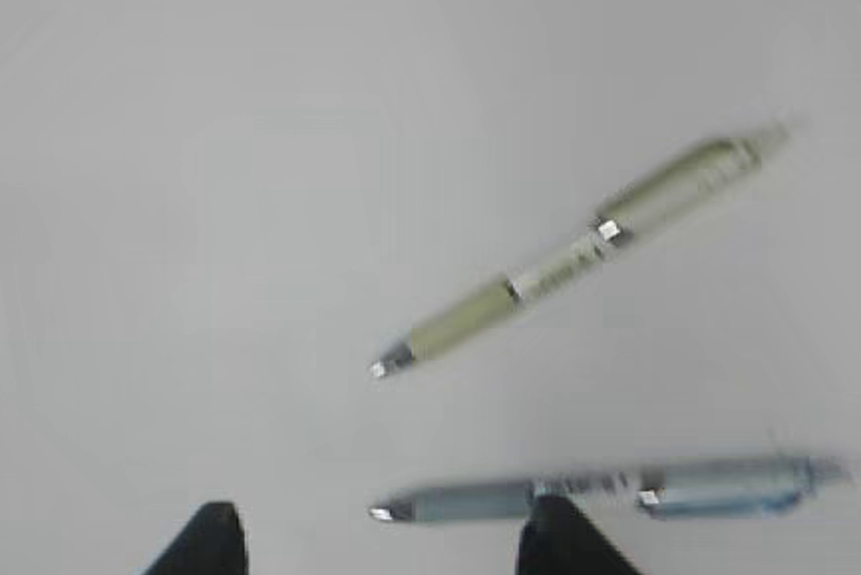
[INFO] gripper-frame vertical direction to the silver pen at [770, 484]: down
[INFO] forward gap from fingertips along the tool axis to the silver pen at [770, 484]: 15.1 cm
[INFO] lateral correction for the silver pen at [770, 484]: right
